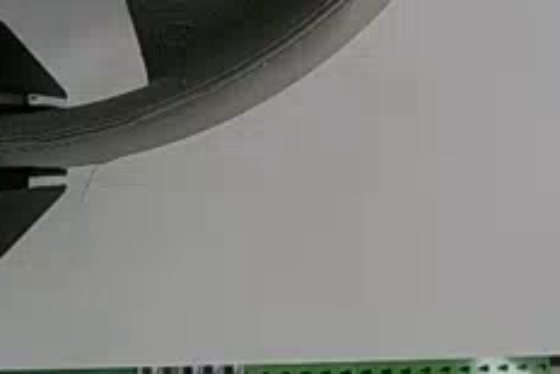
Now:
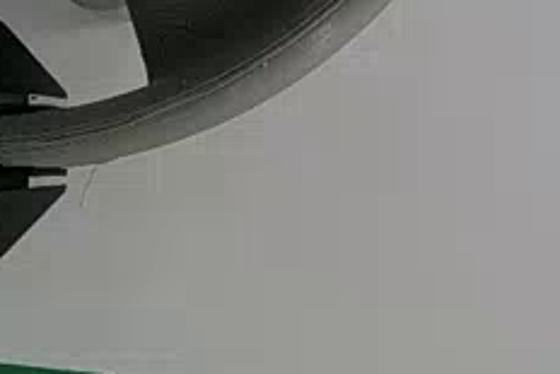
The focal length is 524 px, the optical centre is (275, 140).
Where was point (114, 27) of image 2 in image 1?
hidden
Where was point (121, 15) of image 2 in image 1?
out of view
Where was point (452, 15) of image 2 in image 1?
out of view
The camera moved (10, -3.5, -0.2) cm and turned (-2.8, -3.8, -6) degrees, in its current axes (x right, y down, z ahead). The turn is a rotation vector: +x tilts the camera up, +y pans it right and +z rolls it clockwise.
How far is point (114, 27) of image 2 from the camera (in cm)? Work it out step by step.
Match in image 1: hidden, so can't triangulate
Estimated depth ≈ 39.6 cm
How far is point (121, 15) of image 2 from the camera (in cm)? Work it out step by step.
Match in image 1: out of view, so can't triangulate
Estimated depth ≈ 39.6 cm
